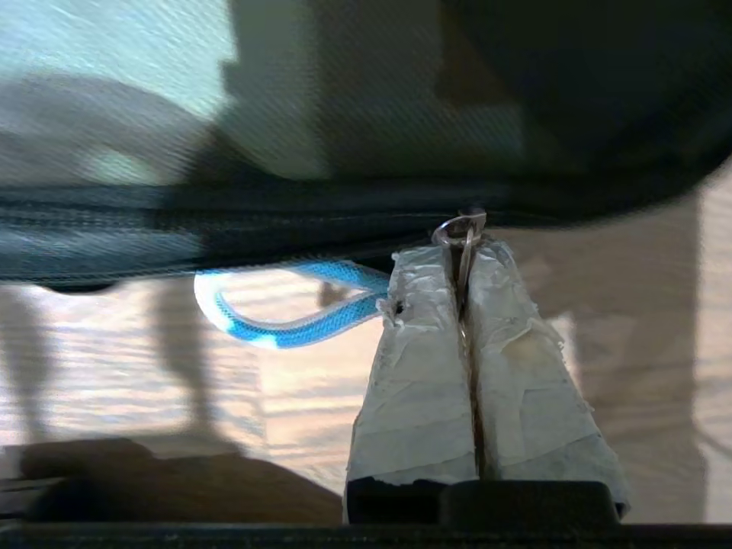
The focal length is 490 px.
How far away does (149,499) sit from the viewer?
0.365m

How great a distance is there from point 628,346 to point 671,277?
5.9 centimetres

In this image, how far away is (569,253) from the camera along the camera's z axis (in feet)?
0.984

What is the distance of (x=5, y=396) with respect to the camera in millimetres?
319

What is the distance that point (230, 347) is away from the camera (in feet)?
1.025

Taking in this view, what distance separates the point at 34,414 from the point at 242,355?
135 millimetres

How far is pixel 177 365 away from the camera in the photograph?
12.43 inches

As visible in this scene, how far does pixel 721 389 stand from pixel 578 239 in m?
0.202

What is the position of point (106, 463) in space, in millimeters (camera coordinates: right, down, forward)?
(-174, 128, 347)

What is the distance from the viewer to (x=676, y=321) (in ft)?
1.082

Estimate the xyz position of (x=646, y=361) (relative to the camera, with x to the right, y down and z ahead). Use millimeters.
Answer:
(209, 65, 345)

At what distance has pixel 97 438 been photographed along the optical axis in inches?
13.30

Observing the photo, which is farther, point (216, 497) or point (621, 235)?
point (216, 497)

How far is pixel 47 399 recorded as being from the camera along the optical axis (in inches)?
12.66

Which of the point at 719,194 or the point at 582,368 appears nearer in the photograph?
the point at 719,194

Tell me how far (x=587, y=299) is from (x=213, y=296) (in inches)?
9.36

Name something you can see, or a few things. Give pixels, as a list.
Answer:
- black zip band [152, 221]
- metal zip pull ring [460, 228]

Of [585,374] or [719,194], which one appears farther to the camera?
[585,374]
